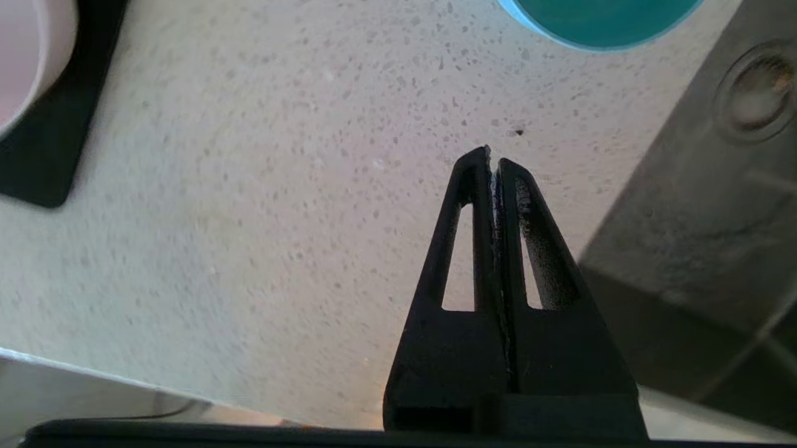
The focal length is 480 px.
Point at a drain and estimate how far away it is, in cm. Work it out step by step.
Location: (754, 106)
Opposite edges: (753, 142), (758, 46)
Apparent span = sqrt((758 - 753)^2 + (142 - 46)^2) = 96 px
Real span ≈ 11.0 cm
Distance = focal length * real span / apparent span = 480 * 11.0 / 96 = 55.0 cm
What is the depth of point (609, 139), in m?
0.298
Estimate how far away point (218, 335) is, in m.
0.296
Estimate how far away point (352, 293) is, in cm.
30.4
